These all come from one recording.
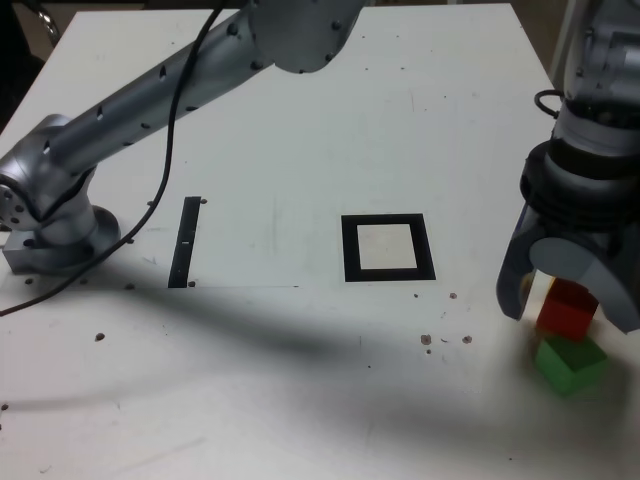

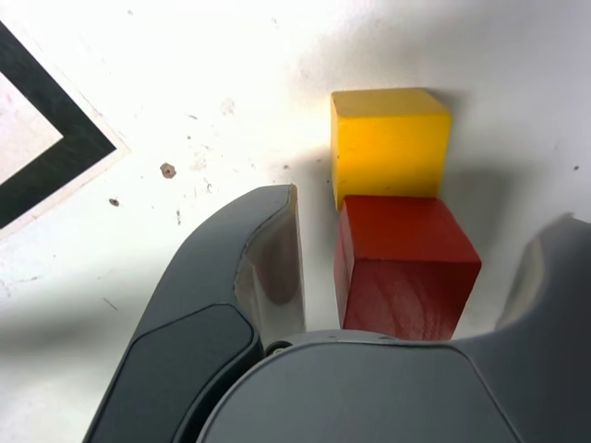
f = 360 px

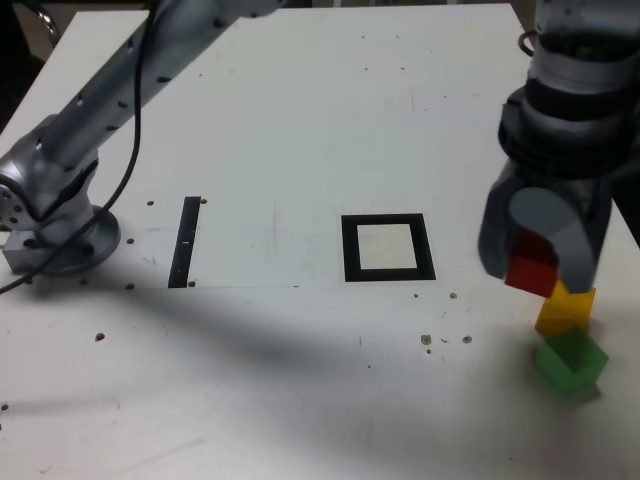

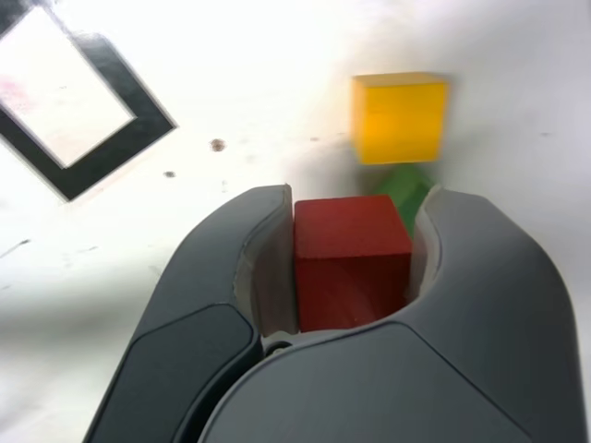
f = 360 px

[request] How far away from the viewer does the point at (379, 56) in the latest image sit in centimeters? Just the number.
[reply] 20.1
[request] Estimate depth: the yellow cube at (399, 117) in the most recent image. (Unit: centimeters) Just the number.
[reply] 17.8
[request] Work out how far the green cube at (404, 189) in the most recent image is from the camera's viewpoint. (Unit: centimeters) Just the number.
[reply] 20.8
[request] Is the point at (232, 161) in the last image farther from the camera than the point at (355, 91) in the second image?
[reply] Yes
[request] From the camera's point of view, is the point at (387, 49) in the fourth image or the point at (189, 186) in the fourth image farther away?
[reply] point at (189, 186) in the fourth image
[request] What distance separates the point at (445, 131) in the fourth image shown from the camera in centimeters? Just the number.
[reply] 22.2
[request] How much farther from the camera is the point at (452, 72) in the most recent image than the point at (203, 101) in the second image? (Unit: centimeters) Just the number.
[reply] 4.0
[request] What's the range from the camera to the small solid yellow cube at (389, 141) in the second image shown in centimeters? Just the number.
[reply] 13.2
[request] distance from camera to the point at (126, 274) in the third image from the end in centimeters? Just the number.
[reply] 22.5
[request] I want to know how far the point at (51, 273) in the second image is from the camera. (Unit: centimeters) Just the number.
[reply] 22.6
